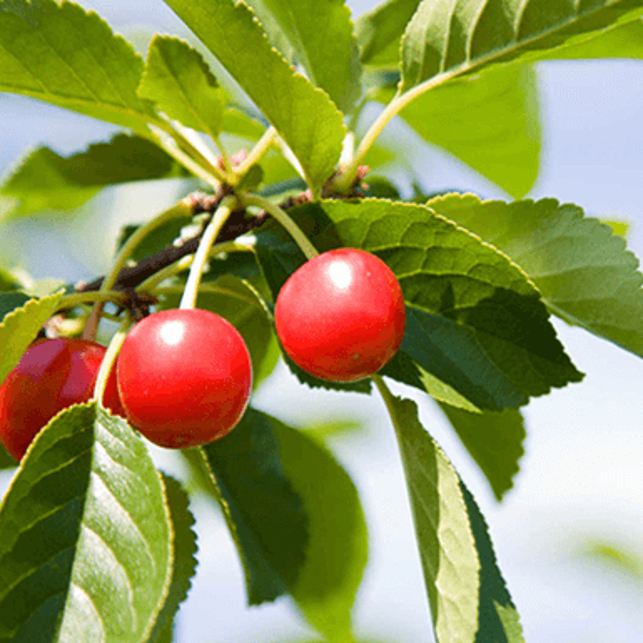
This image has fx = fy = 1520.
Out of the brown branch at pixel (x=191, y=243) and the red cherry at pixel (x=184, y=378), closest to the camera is the red cherry.
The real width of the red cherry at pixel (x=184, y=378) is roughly 1.8 cm.
